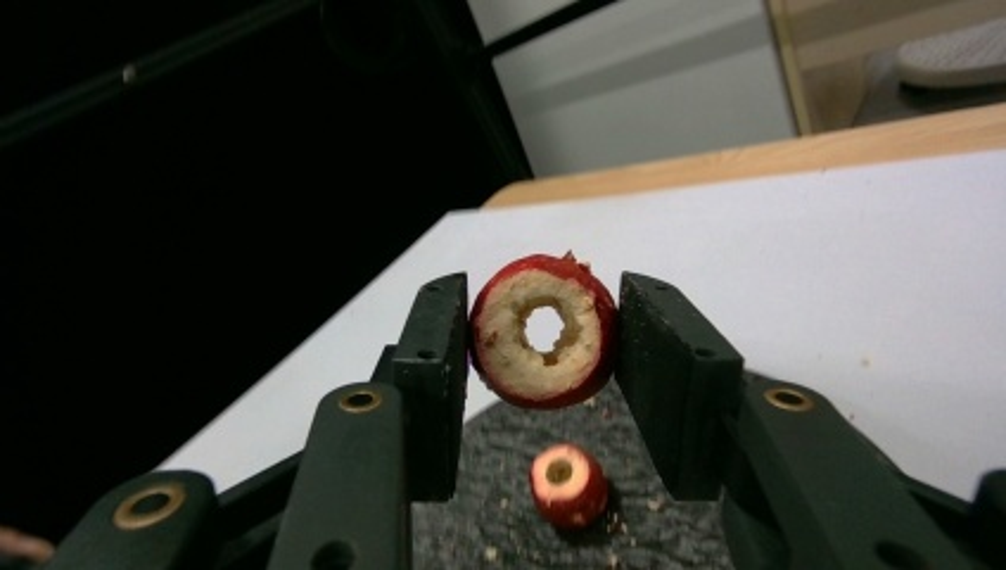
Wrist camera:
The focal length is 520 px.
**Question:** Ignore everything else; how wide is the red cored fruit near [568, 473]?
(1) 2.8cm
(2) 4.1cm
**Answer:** 1

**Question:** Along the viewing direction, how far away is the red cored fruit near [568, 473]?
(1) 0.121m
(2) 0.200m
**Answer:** 2

